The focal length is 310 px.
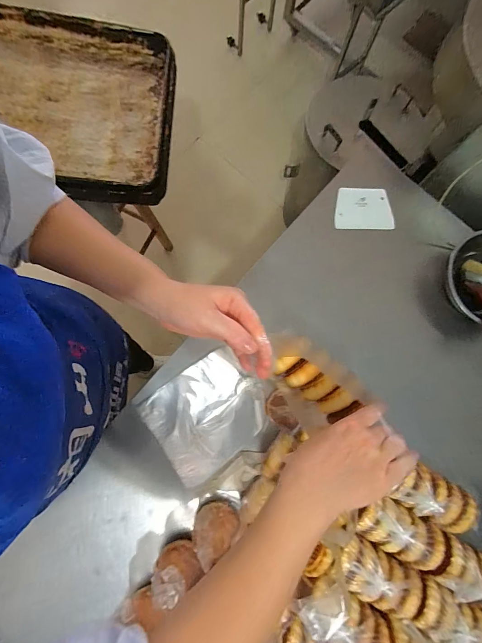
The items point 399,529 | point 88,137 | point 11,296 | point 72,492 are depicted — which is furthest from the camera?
point 88,137

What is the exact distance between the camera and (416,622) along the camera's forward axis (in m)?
0.469

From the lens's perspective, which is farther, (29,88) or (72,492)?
(29,88)

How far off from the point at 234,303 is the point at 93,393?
27.1 cm

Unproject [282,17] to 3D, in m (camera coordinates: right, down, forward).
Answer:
(0.228, -1.646, 1.748)

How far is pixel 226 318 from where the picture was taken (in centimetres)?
29.9

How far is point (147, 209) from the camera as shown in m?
1.242

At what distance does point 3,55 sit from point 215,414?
97.4 centimetres

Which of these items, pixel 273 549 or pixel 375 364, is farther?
pixel 375 364

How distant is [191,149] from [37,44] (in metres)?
0.940

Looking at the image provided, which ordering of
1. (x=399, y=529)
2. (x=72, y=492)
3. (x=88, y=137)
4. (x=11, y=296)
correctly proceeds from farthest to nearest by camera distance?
(x=88, y=137)
(x=72, y=492)
(x=399, y=529)
(x=11, y=296)

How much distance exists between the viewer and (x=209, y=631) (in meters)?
0.242

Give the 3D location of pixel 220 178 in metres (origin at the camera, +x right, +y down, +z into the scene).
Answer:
(-0.109, -0.768, 1.708)

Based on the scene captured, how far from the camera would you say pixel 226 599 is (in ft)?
0.820

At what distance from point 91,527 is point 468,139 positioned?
101.2 cm

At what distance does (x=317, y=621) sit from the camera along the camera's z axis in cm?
35.9

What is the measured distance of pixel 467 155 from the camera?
2.062 ft

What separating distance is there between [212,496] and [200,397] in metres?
0.177

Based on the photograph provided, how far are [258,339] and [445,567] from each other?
0.528 metres

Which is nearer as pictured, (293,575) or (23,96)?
(293,575)

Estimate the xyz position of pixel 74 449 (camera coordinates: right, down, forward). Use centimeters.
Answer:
(-20.4, 15.9, 38.2)

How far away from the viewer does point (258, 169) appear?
5.504 ft

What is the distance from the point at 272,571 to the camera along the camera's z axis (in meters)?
0.254
